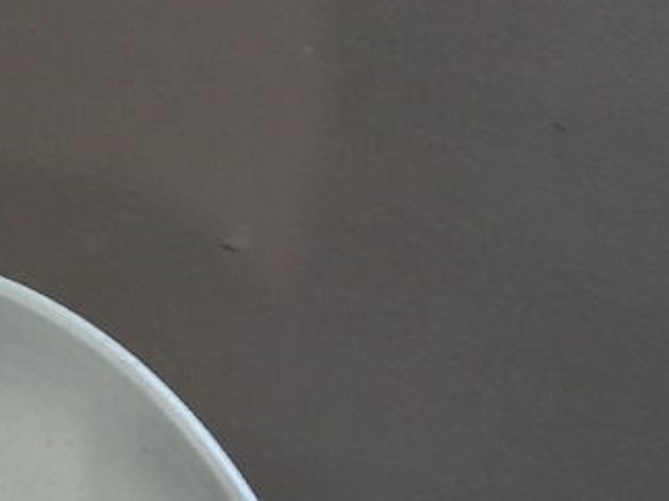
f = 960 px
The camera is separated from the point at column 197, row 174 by 21.7 cm.
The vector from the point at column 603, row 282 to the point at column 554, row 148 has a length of 3.0 cm.
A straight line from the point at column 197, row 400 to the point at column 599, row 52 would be 11.3 cm long.
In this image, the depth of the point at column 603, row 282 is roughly 20.0 cm.
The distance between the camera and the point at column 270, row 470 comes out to 20.7 cm.
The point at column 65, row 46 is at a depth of 22.6 cm.
